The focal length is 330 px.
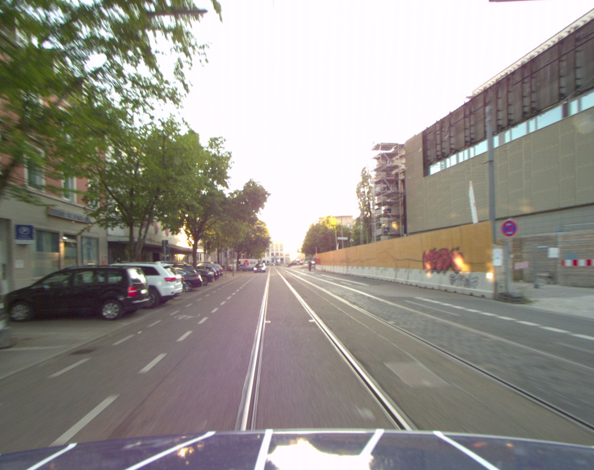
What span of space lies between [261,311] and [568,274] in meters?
14.8

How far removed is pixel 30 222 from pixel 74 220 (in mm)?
3121

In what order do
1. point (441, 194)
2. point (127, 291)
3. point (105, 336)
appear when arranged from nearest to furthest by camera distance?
point (105, 336) → point (127, 291) → point (441, 194)

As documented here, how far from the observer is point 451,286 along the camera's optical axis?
1597cm

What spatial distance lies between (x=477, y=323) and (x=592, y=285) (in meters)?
10.3

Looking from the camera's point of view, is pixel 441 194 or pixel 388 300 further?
pixel 441 194

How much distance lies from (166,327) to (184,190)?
30.3 feet

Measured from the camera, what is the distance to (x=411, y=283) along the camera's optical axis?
2017 cm

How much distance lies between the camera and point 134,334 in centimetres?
819

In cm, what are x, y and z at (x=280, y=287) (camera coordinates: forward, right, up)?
(2050, -111, -339)

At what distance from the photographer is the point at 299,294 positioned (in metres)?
16.1

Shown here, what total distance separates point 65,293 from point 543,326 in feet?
42.6

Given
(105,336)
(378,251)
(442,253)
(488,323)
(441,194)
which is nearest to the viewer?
(105,336)

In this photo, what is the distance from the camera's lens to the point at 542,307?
1151 cm

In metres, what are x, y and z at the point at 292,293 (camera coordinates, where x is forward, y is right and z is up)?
(17.13, -0.29, -3.12)

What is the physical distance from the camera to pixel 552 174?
30.7 meters

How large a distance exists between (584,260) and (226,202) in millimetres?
20451

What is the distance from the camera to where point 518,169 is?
33939 mm

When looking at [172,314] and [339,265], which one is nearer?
[172,314]

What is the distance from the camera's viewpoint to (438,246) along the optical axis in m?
17.1

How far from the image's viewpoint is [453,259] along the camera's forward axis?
52.0ft

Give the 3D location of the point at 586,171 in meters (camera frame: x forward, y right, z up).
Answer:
(28.14, 22.30, 4.75)

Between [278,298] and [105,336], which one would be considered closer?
[105,336]
